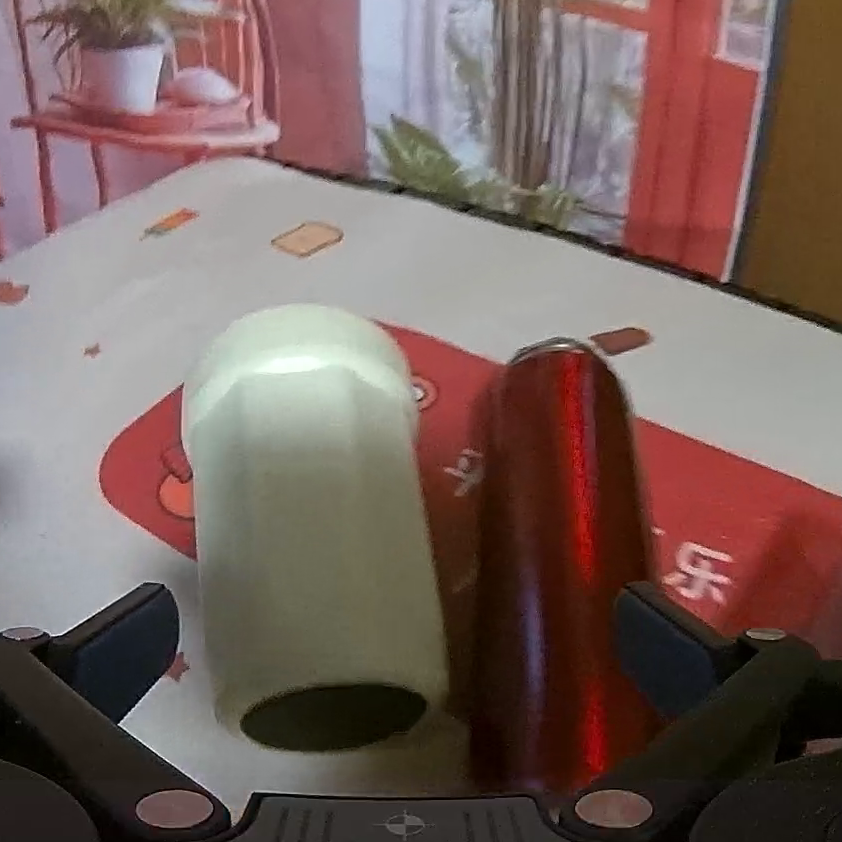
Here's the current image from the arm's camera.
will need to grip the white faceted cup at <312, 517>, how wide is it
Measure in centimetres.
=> About 6.4 cm
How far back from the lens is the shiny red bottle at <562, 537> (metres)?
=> About 0.211 m
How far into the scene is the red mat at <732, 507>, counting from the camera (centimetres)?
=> About 27.4 cm
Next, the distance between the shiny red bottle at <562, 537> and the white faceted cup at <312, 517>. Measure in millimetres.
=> About 73 mm
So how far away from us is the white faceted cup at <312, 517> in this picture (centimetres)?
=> About 18.7 cm
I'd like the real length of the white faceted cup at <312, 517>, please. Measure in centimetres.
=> About 13.6 cm
